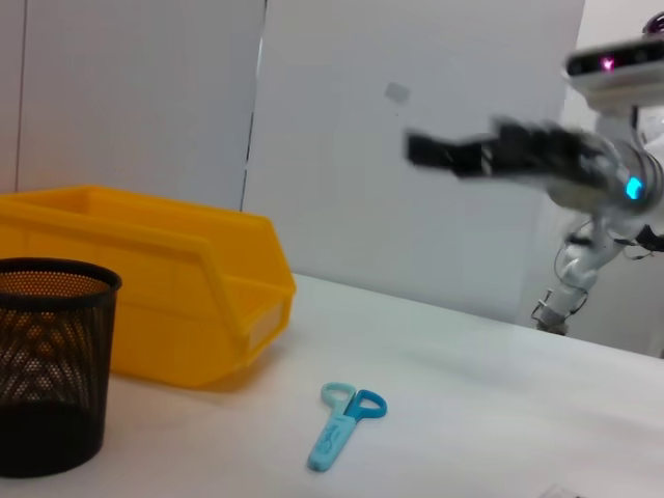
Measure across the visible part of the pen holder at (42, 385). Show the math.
Real size ≈ 12.8 cm
Edges: (60, 259), (60, 472)
Size in pixels = 472 - 259 = 213 px
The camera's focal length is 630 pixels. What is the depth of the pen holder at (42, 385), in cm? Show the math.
Depth = focal length × real size / size in pixels = 630 × 12.8 / 213 = 37.9 cm
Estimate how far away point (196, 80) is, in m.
0.74
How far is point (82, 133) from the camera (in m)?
0.58
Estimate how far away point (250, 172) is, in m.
0.90
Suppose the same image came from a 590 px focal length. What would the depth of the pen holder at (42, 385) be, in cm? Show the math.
Depth = focal length × real size / size in pixels = 590 × 12.8 / 213 = 35.5 cm
